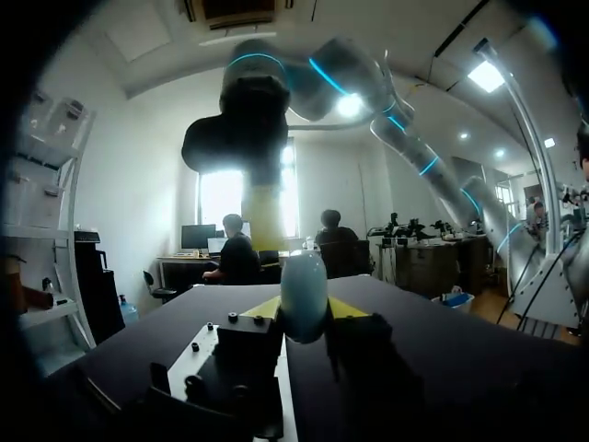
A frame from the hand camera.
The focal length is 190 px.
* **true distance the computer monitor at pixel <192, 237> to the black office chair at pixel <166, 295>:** 41.9 inches.
